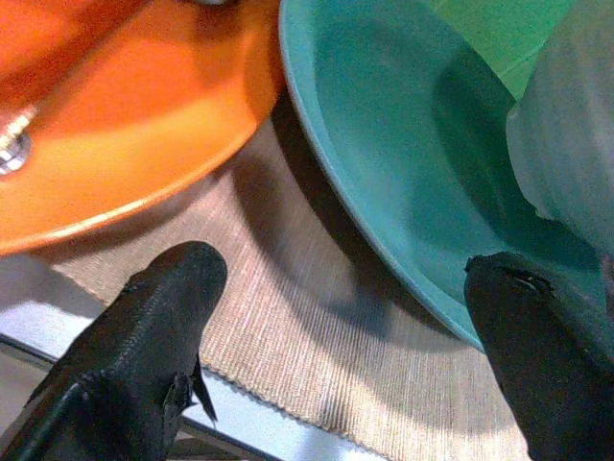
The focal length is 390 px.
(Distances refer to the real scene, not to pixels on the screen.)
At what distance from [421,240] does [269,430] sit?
0.109m

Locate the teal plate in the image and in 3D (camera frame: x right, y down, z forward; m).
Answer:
(403,164), at (0.048, -0.035, 0.201)

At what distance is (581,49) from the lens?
0.159 m

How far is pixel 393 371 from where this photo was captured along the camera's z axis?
0.151 m

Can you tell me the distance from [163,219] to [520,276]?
0.325ft

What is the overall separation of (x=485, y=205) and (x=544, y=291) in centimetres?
17.2

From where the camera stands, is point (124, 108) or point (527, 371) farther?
point (124, 108)

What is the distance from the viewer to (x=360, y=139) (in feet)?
0.603

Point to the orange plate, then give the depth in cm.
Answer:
(124,124), 12.1 cm

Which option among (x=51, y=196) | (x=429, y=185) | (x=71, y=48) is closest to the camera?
(x=51, y=196)

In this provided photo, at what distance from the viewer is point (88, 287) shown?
4.03 inches

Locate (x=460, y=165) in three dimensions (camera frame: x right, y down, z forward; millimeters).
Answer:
(91, -40, 237)

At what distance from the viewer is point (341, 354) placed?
140 mm

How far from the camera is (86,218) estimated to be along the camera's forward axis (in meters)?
0.098

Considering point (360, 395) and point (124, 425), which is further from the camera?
point (360, 395)

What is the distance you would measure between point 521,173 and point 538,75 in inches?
1.95

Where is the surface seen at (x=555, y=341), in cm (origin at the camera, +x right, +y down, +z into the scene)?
(4.3, 1.9, 6.7)

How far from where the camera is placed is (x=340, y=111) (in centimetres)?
17.8

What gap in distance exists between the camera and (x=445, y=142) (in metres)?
0.239
